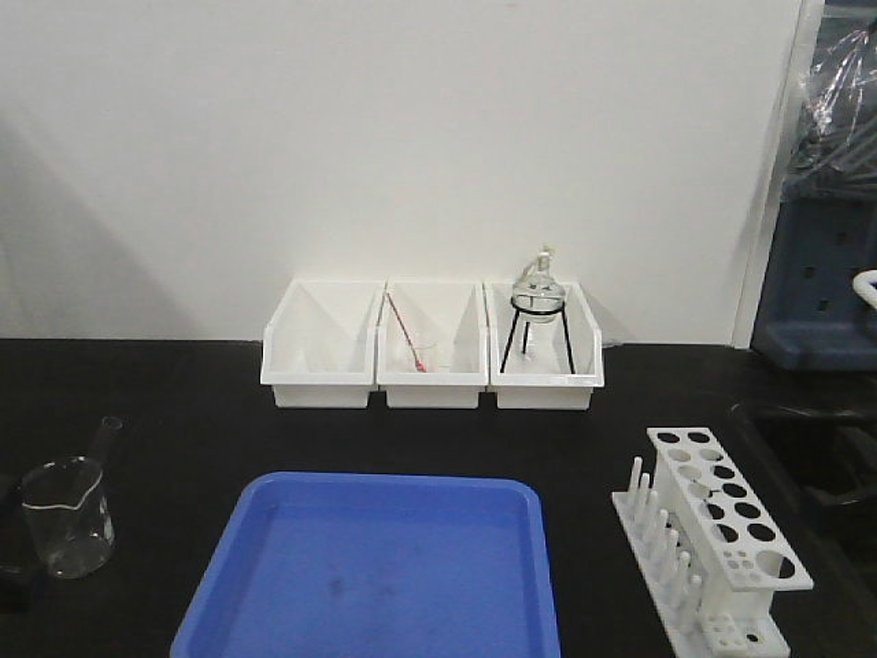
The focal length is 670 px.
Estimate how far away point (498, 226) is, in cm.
106.3
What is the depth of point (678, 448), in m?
0.736
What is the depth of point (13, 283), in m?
1.114
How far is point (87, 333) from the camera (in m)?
1.162
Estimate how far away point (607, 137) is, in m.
1.010
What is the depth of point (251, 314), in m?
1.135
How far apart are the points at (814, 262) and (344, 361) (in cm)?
75.5
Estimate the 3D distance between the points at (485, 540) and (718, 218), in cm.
65.2
